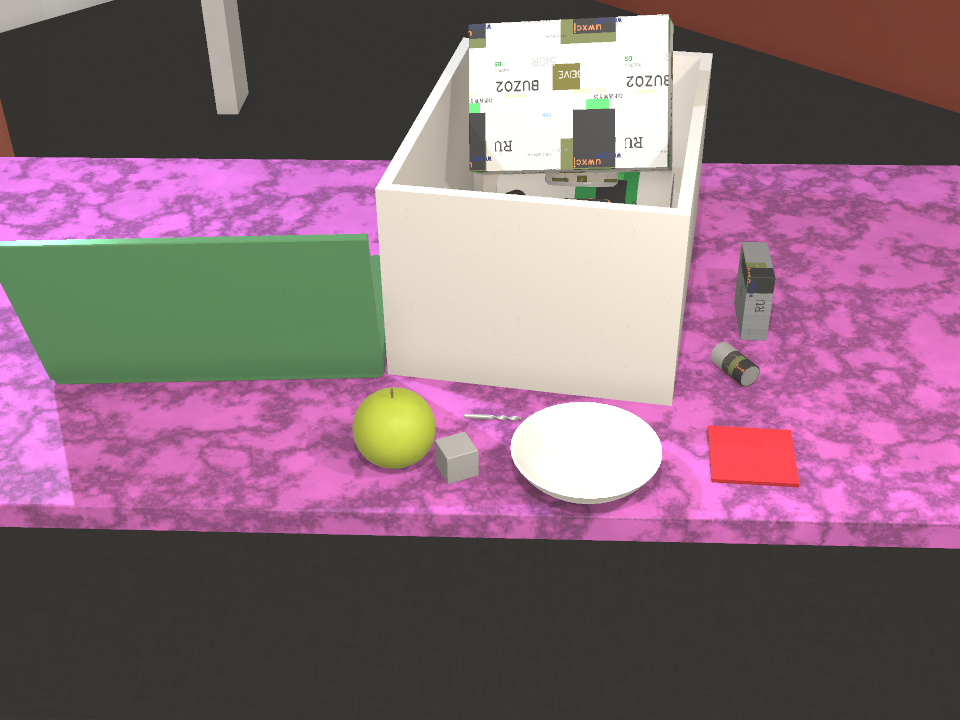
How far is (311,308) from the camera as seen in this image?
1.22 meters

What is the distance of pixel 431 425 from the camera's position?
1174mm

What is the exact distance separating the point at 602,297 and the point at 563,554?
3.621ft

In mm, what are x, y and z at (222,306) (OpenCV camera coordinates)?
(-251, -52, 1211)

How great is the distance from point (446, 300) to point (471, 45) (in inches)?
12.42

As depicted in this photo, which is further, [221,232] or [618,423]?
[221,232]

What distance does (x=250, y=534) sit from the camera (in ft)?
7.51

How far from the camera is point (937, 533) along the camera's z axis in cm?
112.8

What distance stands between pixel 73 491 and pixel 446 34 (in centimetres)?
340.1

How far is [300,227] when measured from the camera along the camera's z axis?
62.34 inches

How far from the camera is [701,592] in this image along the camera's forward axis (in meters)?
2.16

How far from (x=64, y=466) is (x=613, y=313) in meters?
0.55

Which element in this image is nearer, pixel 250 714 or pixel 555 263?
pixel 555 263

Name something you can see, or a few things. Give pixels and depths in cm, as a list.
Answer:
- cube (456,457): 116.2 cm
- battery (735,364): 129.1 cm

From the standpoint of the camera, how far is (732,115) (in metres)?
3.75

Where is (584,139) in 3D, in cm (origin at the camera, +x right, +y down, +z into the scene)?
(11.4, -24.0, 135.6)

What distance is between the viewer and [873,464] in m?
1.19
